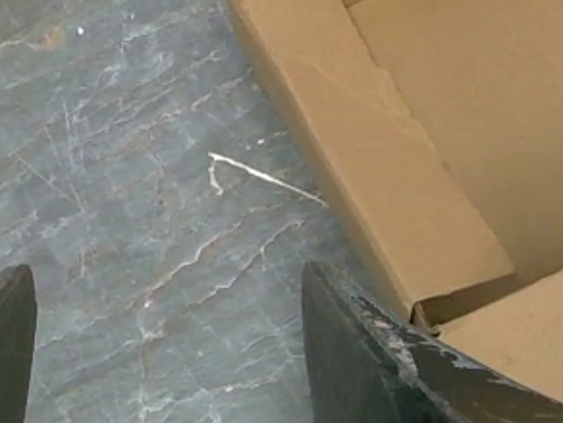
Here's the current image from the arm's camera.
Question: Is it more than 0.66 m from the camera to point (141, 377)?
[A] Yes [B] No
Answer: B

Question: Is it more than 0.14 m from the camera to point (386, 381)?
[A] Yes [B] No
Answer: B

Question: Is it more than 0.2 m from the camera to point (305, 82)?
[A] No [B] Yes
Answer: B

